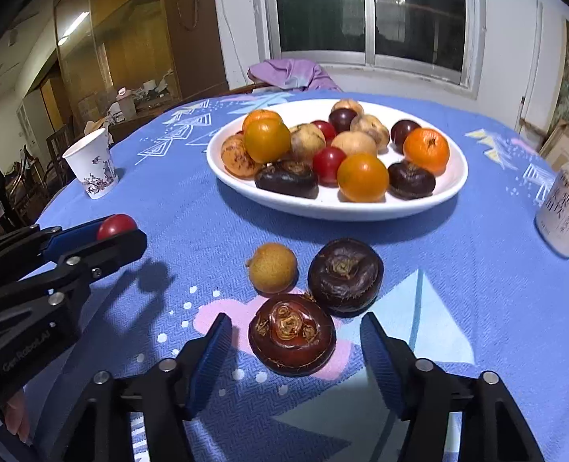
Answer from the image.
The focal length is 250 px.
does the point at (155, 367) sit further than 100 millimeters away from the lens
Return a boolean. False
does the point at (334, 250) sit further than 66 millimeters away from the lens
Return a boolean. True
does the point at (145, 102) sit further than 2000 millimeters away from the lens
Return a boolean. False
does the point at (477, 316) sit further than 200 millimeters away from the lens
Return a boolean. False
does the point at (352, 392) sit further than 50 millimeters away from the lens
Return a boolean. True
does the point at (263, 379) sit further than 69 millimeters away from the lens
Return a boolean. True
